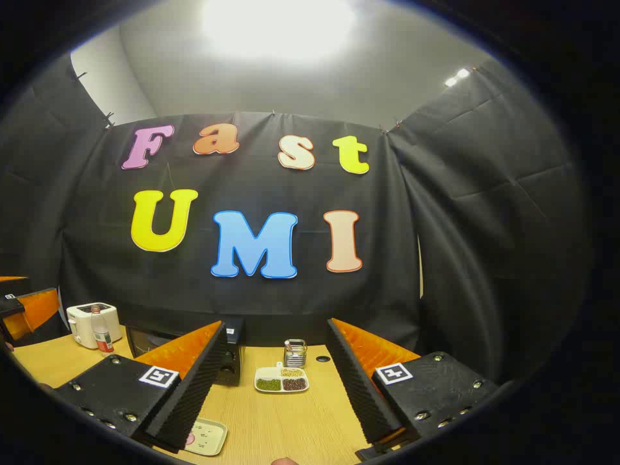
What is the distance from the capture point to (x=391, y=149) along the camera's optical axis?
3.845 feet

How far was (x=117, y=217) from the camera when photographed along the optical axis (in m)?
0.676

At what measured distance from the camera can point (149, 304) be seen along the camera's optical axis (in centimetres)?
65.6

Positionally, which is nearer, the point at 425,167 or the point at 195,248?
the point at 195,248

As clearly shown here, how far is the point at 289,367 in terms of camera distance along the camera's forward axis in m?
0.551

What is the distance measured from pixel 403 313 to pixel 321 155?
100.4cm

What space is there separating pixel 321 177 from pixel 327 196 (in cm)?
11.5

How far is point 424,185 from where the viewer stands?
3.172ft

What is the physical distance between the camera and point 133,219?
2.323ft

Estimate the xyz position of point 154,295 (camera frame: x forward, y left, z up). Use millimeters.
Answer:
(674, 658, -314)

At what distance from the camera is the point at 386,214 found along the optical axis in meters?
1.013

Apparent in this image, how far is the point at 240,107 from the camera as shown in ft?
6.700

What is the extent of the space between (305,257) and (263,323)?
36.4cm

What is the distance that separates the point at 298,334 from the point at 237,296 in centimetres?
31.8

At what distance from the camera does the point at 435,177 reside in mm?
891

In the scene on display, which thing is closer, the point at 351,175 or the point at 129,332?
the point at 129,332

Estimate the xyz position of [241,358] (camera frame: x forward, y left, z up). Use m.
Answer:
(0.486, 0.183, -0.424)

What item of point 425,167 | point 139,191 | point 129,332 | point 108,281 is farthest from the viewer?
point 425,167

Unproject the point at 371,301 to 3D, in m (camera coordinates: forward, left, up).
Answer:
(0.899, -0.301, -0.361)

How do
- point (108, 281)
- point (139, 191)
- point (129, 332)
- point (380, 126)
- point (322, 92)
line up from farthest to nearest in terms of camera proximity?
point (322, 92), point (380, 126), point (139, 191), point (108, 281), point (129, 332)

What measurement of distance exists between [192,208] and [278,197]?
1.303 ft

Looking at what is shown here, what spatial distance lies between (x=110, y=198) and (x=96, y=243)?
0.910ft

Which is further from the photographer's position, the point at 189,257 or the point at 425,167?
the point at 425,167
